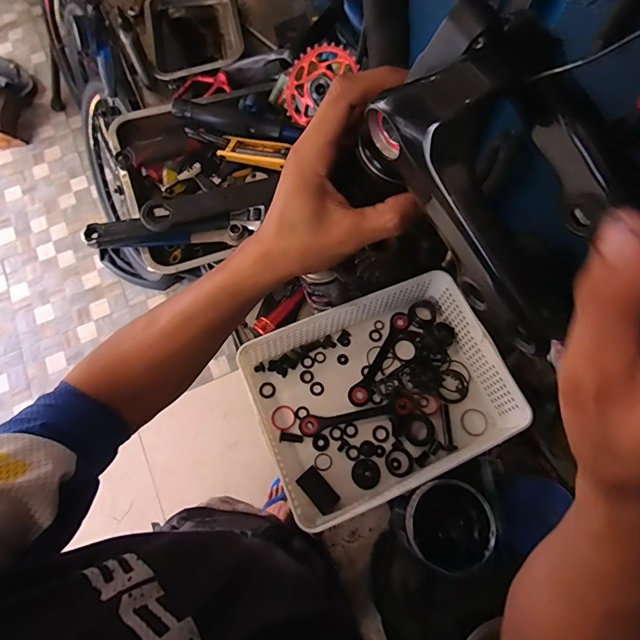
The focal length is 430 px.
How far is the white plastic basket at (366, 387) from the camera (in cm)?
59.6
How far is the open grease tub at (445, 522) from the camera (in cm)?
53.4
